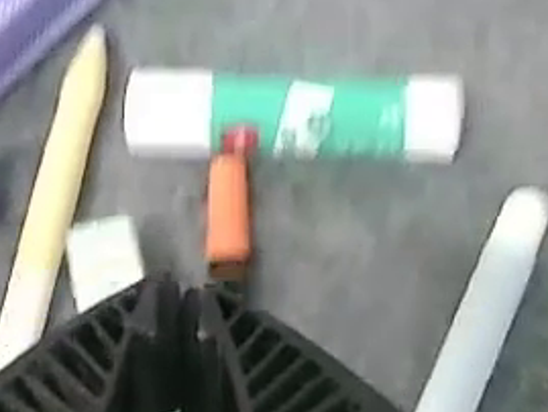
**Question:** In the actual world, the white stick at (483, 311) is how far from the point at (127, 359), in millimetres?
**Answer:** 121

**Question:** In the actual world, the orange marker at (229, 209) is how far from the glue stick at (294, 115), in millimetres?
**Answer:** 28

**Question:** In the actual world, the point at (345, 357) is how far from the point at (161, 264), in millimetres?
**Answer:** 50

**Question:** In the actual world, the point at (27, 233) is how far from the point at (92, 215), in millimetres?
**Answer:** 18

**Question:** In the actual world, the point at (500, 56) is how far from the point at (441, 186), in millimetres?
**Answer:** 39

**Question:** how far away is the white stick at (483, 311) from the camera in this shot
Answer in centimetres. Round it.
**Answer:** 22

